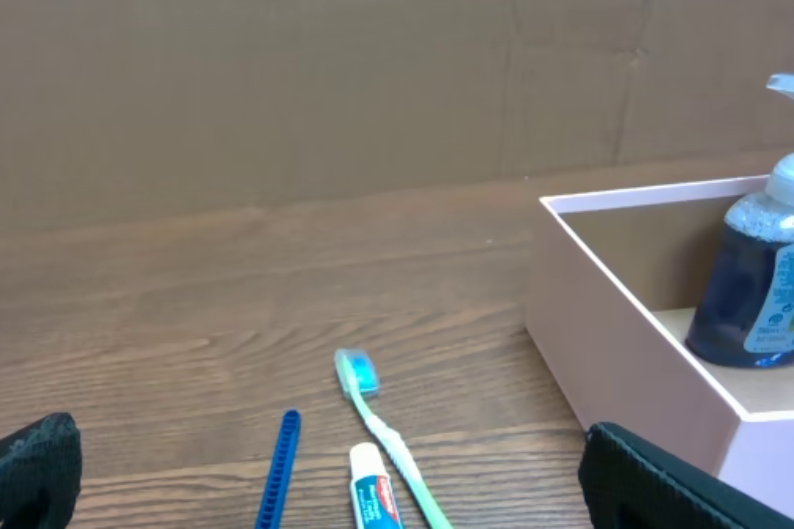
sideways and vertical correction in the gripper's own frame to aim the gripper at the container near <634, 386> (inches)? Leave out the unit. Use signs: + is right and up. (5.4, -3.3)
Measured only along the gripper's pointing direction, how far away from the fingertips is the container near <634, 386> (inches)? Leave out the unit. 4.5
